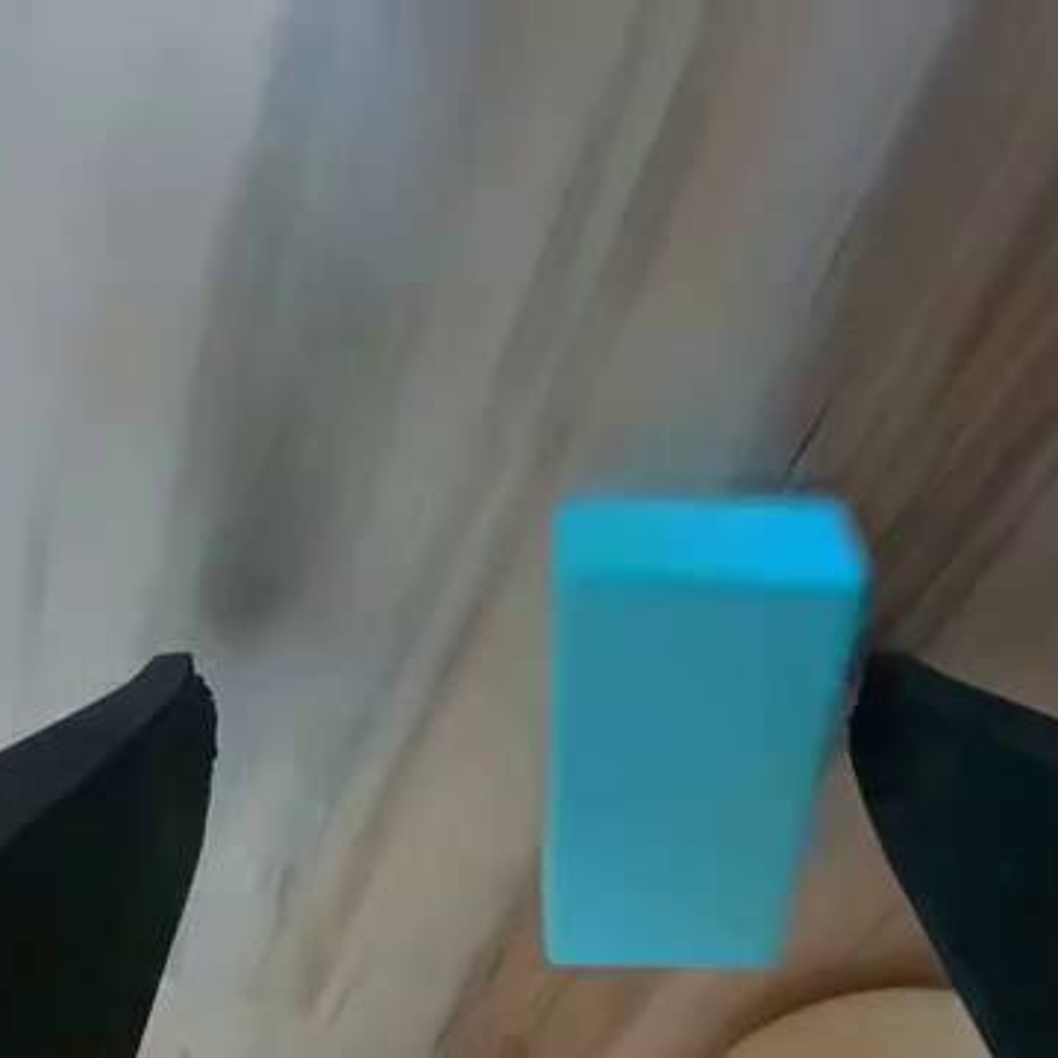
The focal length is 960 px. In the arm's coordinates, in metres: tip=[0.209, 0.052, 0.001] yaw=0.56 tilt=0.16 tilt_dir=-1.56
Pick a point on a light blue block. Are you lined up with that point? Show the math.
Light blue block: at (697, 724)
Going straight down, the gripper lands at: (531, 702)
Error right in the picture ≈ 0.017 m
Error up in the picture ≈ 0.006 m (measured parallel to the ground, though from here the point appears below the landing spot)
Picture right, in the arm's axes = (cos(yaw), sin(yaw)) = (cos(0.56), sin(0.56)) = (0.847, 0.531)
Picture up, in the arm's axes = (-sin(yaw), cos(yaw)) = (-0.531, 0.847)
Move = error right · picture right + error up · picture up = 0.017 · (0.847, 0.531) + 0.006 · (-0.531, 0.847) = (0.011, 0.014) m
Goal = tip + move = (0.209, 0.052) + (0.011, 0.014) = (0.220, 0.066) m
Distance to move = √(0.011² + 0.014²) = 0.018 m
Lined up (within 0.02 m)? 0.018 < 0.02, so yes
